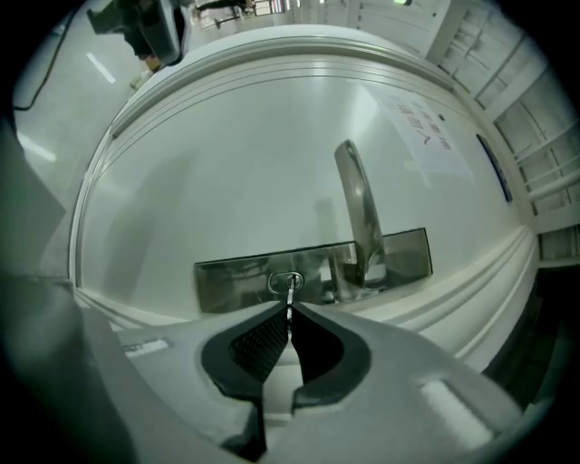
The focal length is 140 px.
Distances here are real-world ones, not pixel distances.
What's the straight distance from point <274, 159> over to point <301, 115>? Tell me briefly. I get 0.108 meters.
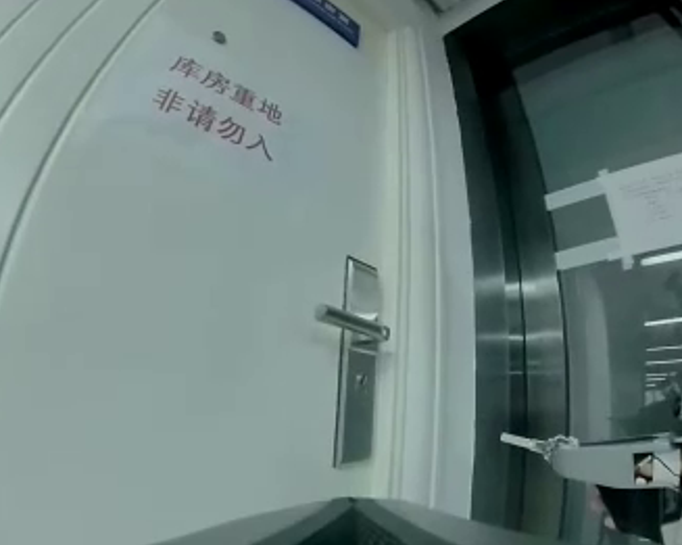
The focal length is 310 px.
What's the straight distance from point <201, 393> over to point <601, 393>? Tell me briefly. I get 0.744 meters.
